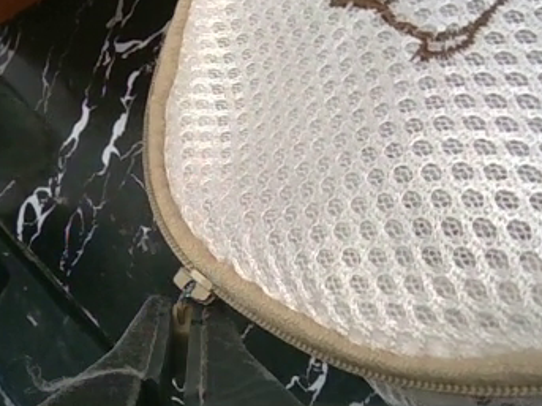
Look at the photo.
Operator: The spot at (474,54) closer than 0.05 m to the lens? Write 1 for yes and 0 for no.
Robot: 0
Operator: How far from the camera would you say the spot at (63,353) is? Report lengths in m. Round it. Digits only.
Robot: 0.35
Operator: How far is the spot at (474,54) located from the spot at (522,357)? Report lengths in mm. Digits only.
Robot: 50
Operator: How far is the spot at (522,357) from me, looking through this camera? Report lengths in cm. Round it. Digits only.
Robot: 9
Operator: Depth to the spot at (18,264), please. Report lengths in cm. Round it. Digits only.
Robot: 39
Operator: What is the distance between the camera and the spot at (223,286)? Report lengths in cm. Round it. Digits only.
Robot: 13
